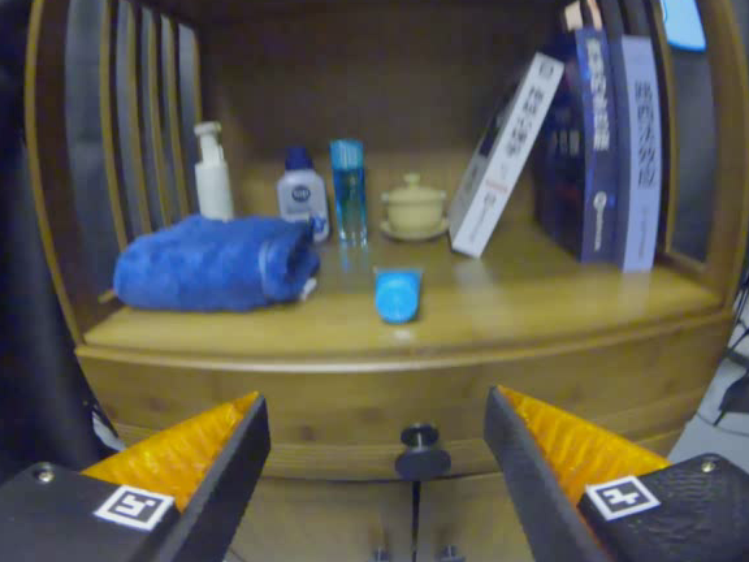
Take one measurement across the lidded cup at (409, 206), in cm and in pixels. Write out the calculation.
Physical size ≈ 7.5 cm
Endpoints: (382, 206), (444, 208)
Apparent size = √((444 - 382)² + (208 - 206)²) = 62 px
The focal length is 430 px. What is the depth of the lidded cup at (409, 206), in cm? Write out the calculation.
Depth = focal length · physical size / apparent size = 430 · 7.5 / 62 = 52.0 cm
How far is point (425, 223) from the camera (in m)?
0.505
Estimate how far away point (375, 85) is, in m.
0.551
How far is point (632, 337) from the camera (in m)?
0.262
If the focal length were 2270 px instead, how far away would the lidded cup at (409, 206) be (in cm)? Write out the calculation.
Depth = focal length · physical size / apparent size = 2270 · 7.5 / 62 = 274.6 cm
